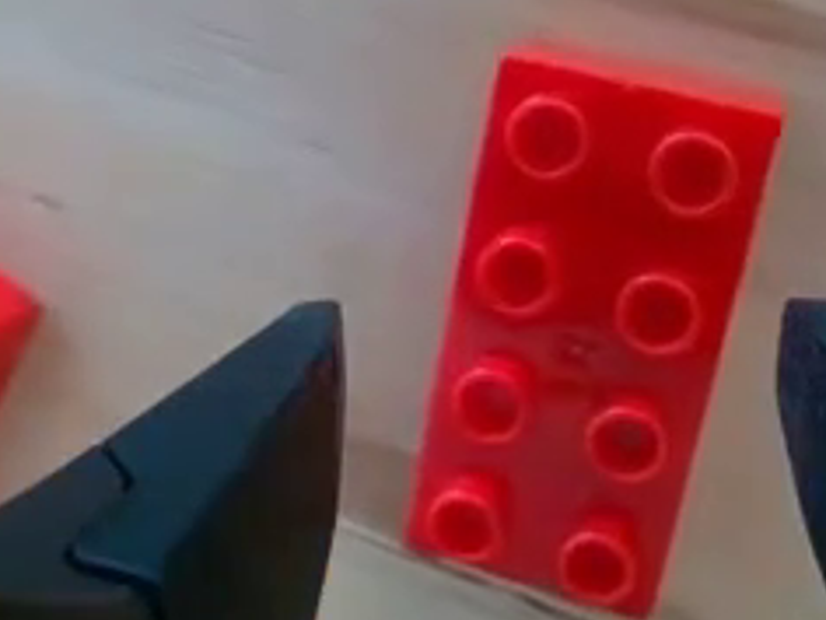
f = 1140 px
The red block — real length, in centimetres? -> about 6.4 cm
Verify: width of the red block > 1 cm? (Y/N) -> Y
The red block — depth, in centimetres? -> about 12.9 cm
